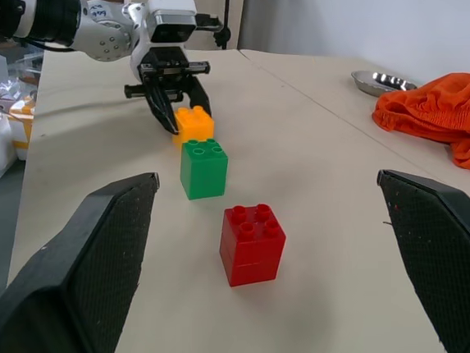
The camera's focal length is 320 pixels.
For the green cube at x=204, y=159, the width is 4 cm.
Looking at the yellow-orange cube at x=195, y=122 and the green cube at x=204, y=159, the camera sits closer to the green cube.
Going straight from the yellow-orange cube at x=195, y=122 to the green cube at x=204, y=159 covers 7 cm.
